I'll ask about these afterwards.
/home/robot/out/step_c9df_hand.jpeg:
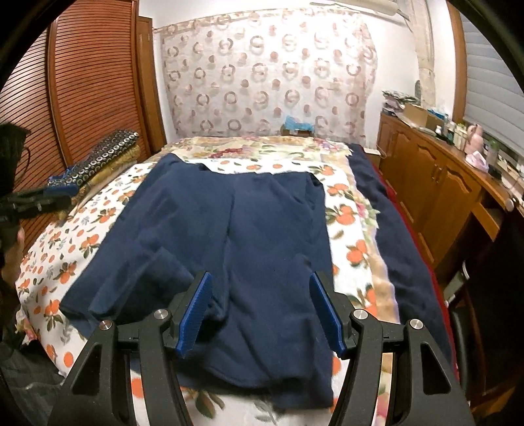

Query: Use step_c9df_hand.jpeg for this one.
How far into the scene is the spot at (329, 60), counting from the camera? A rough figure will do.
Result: 1.32 m
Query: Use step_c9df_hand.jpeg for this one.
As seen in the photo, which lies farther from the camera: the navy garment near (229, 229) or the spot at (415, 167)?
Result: the spot at (415, 167)
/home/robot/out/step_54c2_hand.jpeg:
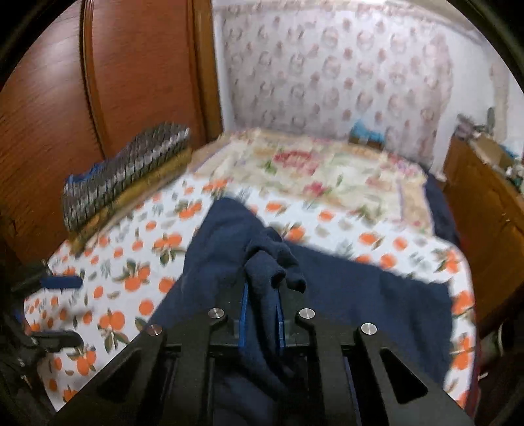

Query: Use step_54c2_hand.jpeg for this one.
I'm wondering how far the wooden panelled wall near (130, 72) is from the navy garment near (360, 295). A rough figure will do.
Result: 1.10 m
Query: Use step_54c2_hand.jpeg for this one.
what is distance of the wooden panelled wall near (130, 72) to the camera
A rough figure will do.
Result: 0.59 m
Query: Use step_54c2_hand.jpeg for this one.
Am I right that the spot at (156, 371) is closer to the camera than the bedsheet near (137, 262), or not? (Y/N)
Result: Y
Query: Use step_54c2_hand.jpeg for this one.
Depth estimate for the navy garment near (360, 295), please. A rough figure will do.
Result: 0.17 m
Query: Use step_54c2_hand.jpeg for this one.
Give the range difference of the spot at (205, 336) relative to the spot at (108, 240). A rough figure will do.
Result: -0.21 m
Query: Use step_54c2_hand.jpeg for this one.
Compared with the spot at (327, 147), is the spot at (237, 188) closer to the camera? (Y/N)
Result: Y
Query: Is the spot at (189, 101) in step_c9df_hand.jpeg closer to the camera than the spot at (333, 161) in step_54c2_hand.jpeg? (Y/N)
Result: N
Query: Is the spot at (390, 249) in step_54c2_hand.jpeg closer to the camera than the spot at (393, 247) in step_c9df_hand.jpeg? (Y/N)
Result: Y
